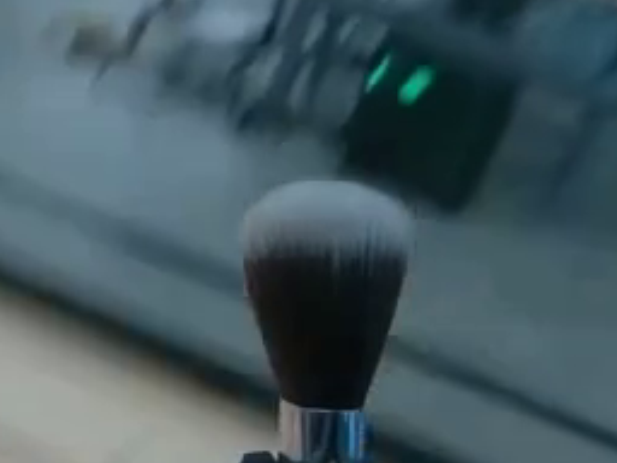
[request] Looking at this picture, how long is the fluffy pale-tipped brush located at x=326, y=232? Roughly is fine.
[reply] 0.03 meters.
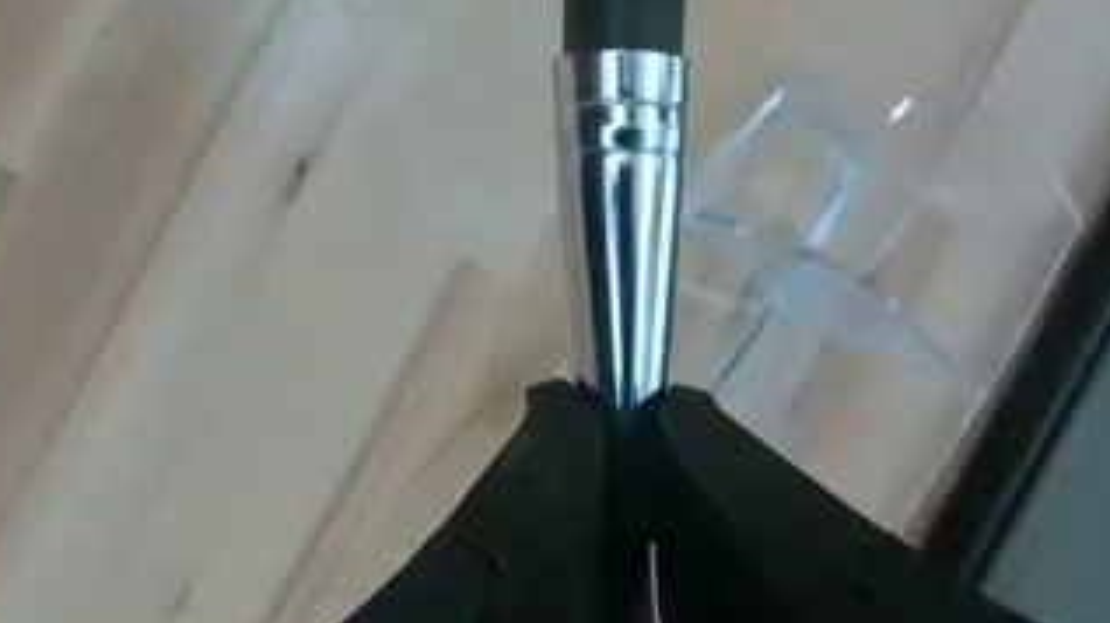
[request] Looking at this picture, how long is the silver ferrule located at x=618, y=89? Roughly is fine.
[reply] 0.03 meters.
